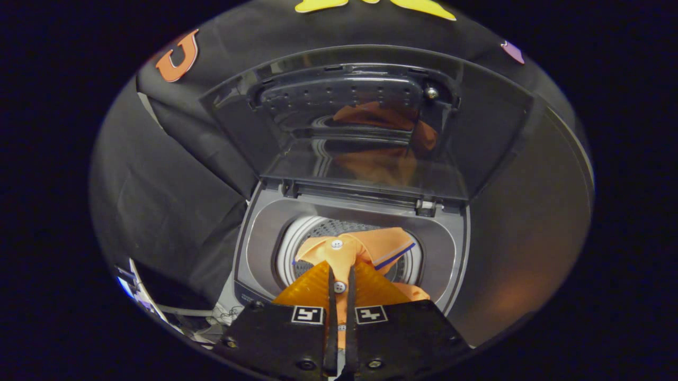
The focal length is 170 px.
The camera's distance to pixel (247, 211) comes out to 24.6 centimetres.
The camera's distance to pixel (222, 189) comes out to 83.1 centimetres.
Taking depth into account, pixel (393, 74) and the washing machine located at (254, 243) are 30.6 centimetres apart.
